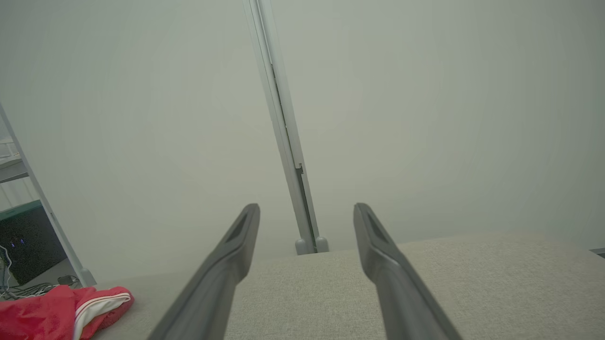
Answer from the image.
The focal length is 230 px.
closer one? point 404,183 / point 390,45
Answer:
Point 390,45
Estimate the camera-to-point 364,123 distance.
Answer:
0.663 meters
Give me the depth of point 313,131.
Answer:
0.691 meters
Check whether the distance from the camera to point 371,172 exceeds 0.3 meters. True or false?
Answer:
True
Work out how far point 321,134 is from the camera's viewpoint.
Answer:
0.689 meters
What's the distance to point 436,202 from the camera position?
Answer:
0.693 meters
